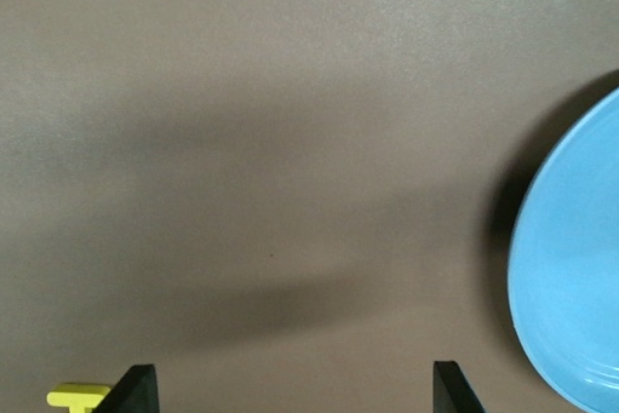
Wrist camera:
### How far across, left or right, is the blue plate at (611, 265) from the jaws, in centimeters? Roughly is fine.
Right 16 cm.

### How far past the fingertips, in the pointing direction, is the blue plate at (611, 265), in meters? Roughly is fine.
~0.08 m.

